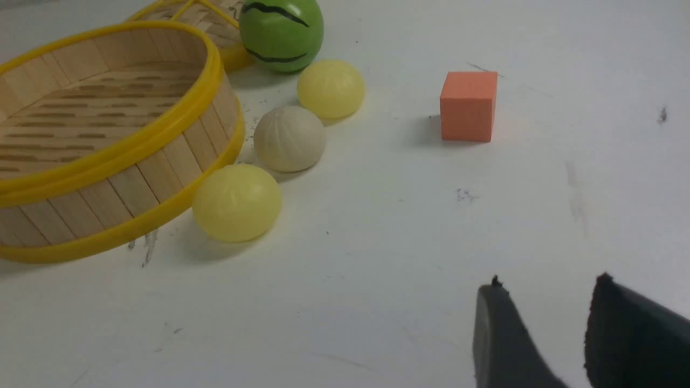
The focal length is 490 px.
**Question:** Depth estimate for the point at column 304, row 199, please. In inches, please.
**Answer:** 12.9

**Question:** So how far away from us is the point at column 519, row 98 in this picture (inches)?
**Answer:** 14.0

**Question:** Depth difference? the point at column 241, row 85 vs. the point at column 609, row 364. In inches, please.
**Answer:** 13.9

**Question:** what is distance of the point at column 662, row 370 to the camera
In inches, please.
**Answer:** 3.1

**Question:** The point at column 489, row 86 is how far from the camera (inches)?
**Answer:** 12.3

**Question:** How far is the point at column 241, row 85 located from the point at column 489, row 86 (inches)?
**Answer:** 9.3

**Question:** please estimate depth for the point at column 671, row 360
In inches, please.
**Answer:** 3.2

